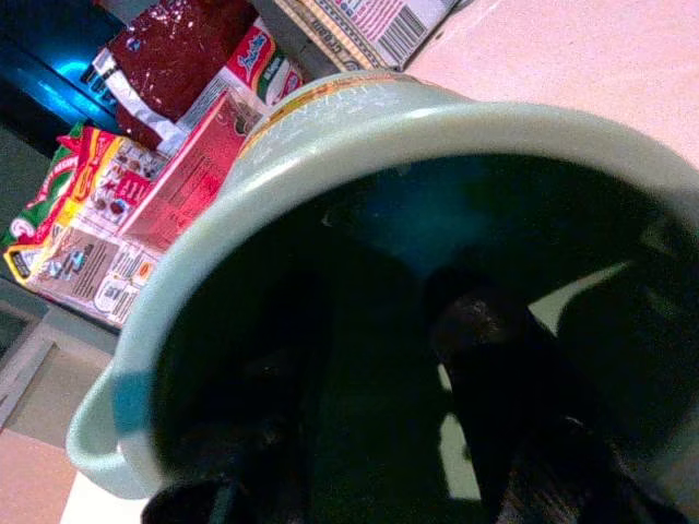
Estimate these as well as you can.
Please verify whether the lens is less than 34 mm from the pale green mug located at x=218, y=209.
no
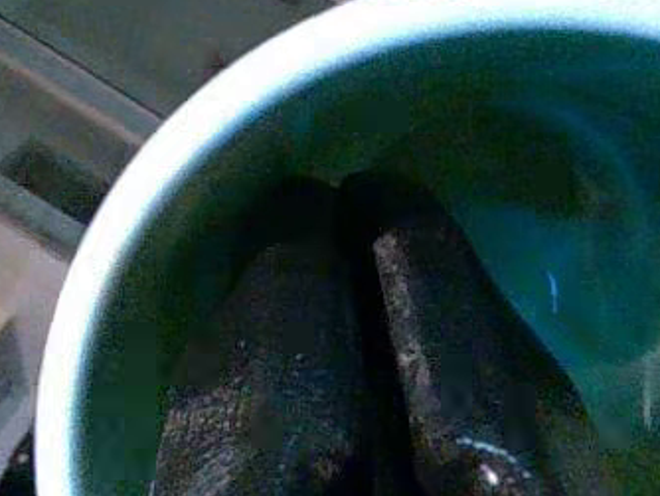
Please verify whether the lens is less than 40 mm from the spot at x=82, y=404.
no
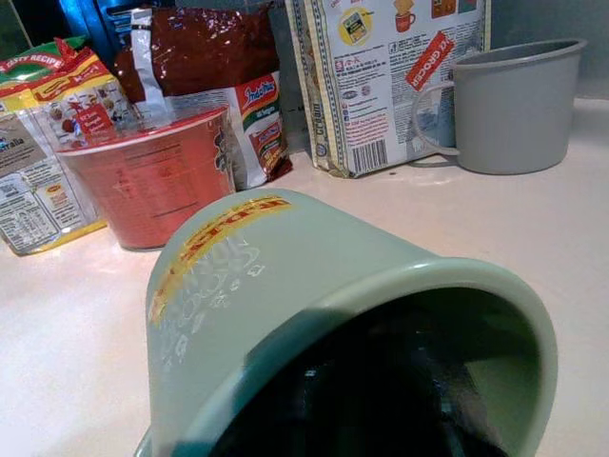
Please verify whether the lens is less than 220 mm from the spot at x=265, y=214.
yes
